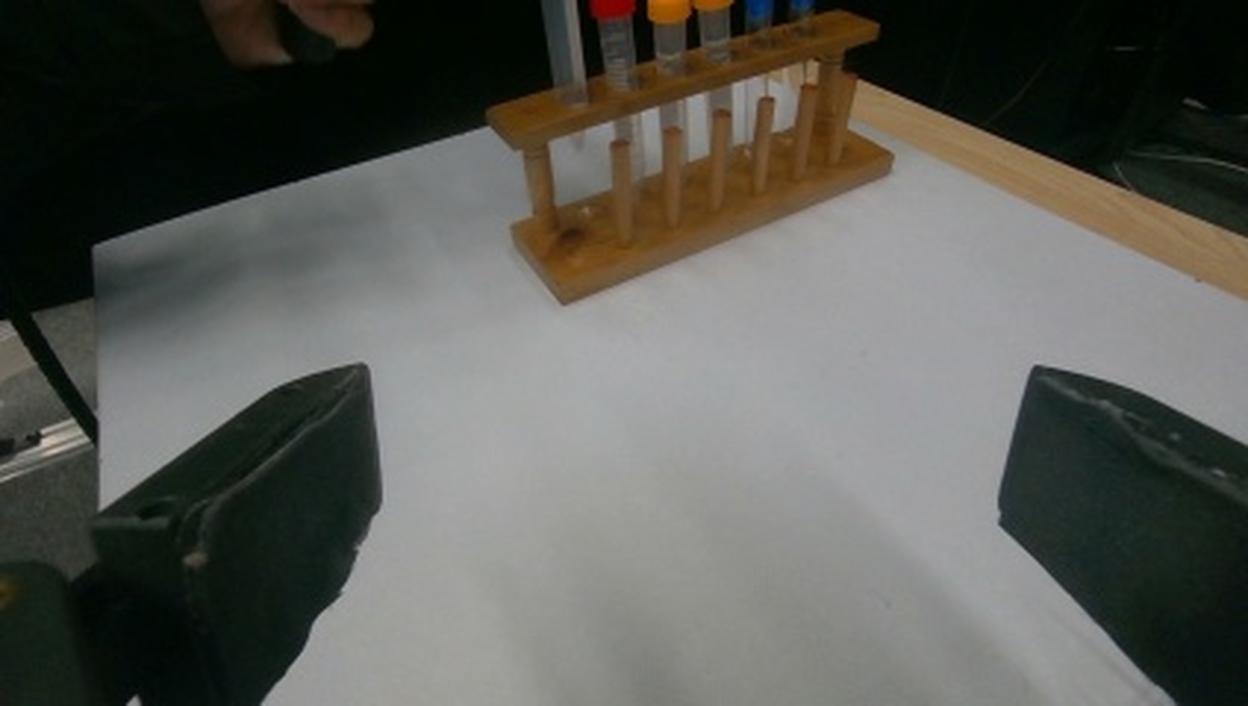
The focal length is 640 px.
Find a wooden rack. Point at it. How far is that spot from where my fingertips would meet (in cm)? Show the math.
Where the fingertips would meet: at (673, 401), depth ≈ 11.2 cm
Wooden rack: at (596, 242), depth ≈ 35.3 cm
Ahead = object depth - fingertip depth = 35.3 - 11.2 = 24.1 cm
Right of the fingertips ≈ -2.3 cm
Down from the fingertips ≈ -7.0 cm
Straight-line distance = √(ahead² + right² + down²) = √(24.1² + (-2.3)² + (-7.0)²) = 25.2 cm
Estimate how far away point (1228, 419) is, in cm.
26.4
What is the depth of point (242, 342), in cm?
33.4
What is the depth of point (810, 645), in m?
0.211
